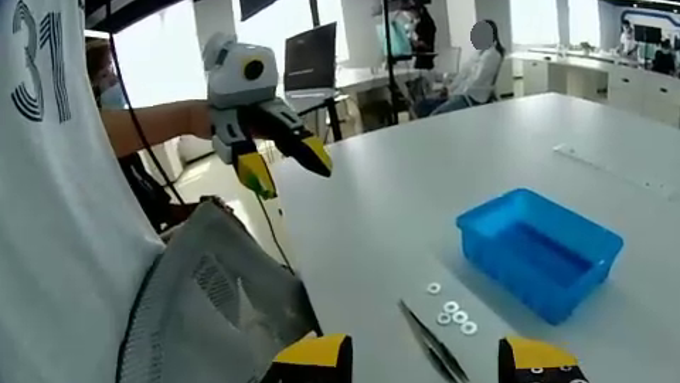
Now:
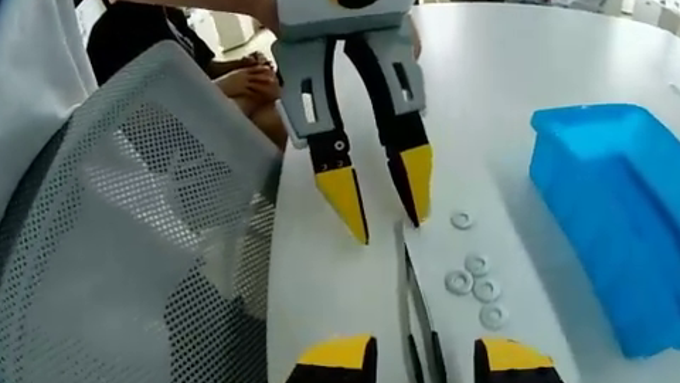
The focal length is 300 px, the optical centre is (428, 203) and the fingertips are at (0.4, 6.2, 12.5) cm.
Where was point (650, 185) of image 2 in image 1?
[542, 233]
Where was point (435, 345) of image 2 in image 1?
[444, 350]
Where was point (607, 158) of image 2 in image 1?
[508, 228]
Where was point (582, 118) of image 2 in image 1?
[487, 210]
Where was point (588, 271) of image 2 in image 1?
[514, 293]
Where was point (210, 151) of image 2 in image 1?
[253, 281]
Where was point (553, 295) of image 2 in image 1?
[500, 313]
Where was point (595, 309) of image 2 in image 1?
[524, 310]
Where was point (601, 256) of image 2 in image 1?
[515, 281]
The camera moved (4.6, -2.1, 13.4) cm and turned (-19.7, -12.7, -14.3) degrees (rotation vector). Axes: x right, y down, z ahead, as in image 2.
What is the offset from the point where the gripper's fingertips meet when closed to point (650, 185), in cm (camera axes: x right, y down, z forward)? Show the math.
In image 1: (542, 233)
Lens distortion: too large to triangulate
Depth by eye ≈ 20.0 cm
Right of the camera ≈ 18.5 cm
Down from the camera ≈ -1.6 cm
Offset = (right, down, depth) − fingertips = (18.5, -1.6, 20.0) − (0.4, 6.2, 12.5) = (18.1, -7.8, 7.5) cm
Is that point where the fingertips would close? no
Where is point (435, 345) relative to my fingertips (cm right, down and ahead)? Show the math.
In image 1: (444, 350)
Lens distortion: too large to triangulate
Depth by eye ≈ 13.9 cm
Right of the camera ≈ 0.3 cm
Down from the camera ≈ 7.1 cm
Offset = (right, down, depth) − fingertips = (0.3, 7.1, 13.9) − (0.4, 6.2, 12.5) = (-0.1, 0.9, 1.4) cm
Is that point where the fingertips would close? maybe
